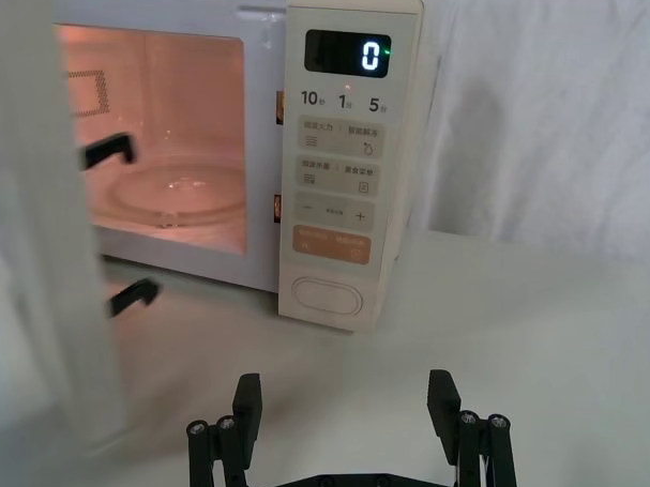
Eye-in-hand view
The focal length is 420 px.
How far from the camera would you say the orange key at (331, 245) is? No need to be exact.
31cm

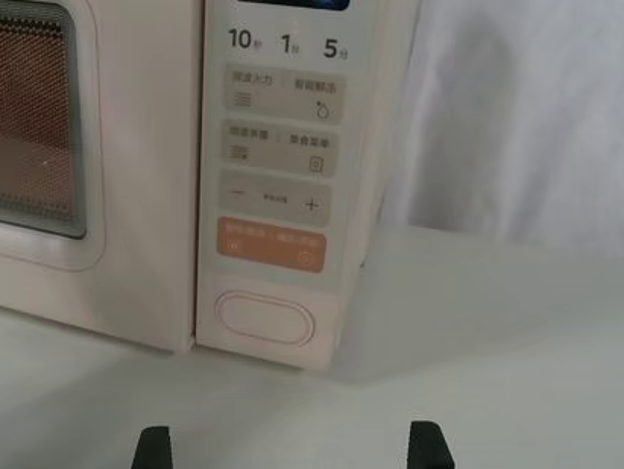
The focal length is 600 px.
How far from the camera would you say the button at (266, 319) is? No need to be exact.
34cm

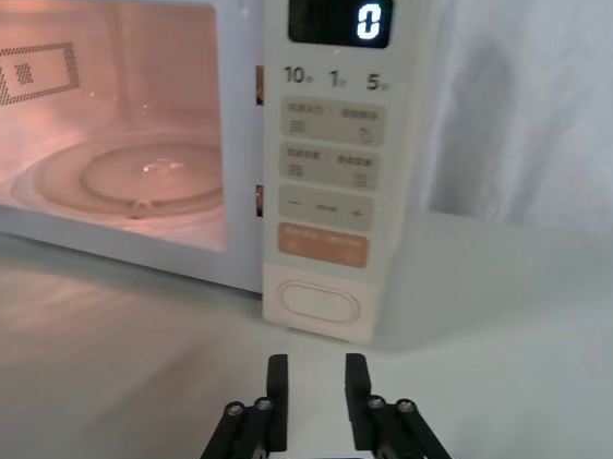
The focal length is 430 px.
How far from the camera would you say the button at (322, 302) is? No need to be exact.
30cm

